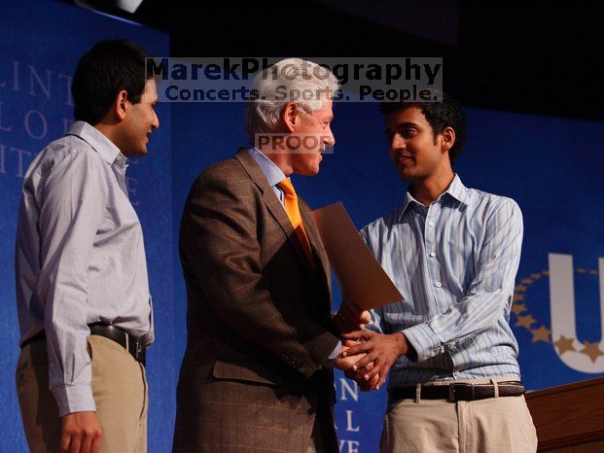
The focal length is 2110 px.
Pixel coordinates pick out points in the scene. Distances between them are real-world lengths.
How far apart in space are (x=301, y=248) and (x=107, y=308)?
0.62 meters

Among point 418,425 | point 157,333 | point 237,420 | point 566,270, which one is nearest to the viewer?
point 237,420

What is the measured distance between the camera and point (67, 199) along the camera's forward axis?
4.58m

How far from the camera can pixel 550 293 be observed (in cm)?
1041

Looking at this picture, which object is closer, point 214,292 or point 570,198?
point 214,292

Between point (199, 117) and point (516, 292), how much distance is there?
1957 mm

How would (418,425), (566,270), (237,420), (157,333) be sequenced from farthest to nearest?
(566,270), (157,333), (418,425), (237,420)

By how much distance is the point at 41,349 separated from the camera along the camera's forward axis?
4.49m

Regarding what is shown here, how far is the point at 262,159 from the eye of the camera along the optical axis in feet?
17.3

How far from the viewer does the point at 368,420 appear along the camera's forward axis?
373 inches

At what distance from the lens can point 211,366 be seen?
479cm

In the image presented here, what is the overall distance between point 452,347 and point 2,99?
312cm

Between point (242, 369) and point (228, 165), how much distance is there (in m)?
0.58

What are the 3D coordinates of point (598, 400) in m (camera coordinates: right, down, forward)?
(0.90, 0.53, 6.42)

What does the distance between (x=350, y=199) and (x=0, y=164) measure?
2.38 m

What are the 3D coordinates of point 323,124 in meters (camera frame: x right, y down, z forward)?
(0.06, -0.26, 5.51)

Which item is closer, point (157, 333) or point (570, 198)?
point (157, 333)

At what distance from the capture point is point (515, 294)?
10387 millimetres

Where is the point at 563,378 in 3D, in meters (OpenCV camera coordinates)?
(1.27, 0.74, 10.26)

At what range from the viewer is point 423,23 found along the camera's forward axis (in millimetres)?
10815

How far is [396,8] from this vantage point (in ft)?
35.0

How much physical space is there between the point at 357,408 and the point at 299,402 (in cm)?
459

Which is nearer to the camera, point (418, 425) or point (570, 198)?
point (418, 425)
